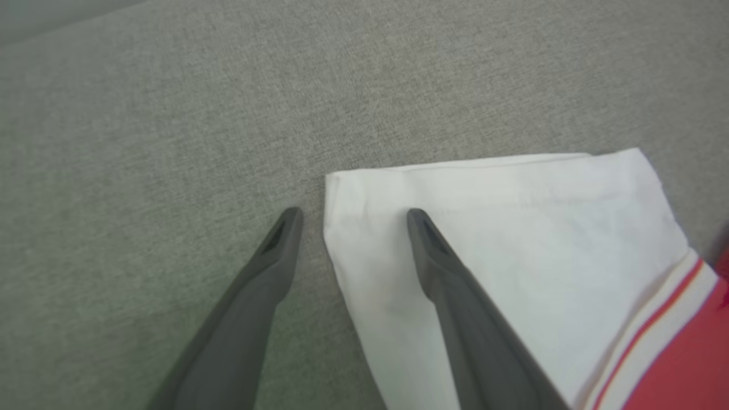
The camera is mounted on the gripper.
Q: At what distance from the camera does the spot at pixel 446,223 appear? I need it in centimetres. Format: JSON
A: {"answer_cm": 10.8}
Q: which one is more distant the white sleeve seen at 512,228 or the spot at pixel 629,21
Format: JSON
A: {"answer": "spot at pixel 629,21"}
Q: How far from the camera would you say the spot at pixel 452,281 is? I need it in centimetres. Format: JSON
A: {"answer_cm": 7.3}
Q: Given the spot at pixel 618,20 and the spot at pixel 437,240, return the one farther from the camera. Format: JSON
A: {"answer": "spot at pixel 618,20"}
Q: how far apart the spot at pixel 629,21 and the white sleeve seen at 512,228
I need it in centimetres. Format: JSON
A: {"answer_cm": 14.1}
Q: The spot at pixel 452,281 from the spot at pixel 446,223, distance? I need it in centimetres. Format: JSON
A: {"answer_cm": 3.8}
Q: Please report the distance between the lens and the spot at pixel 204,14. I need it in centimetres. Format: JSON
A: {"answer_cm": 12.3}
